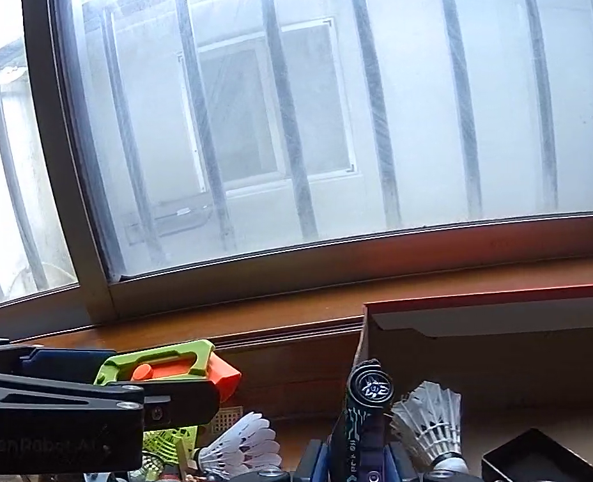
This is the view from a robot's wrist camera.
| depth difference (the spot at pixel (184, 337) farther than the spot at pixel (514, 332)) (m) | 0.101 |
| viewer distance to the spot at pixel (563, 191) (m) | 0.598 |
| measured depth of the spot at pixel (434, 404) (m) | 0.335 |
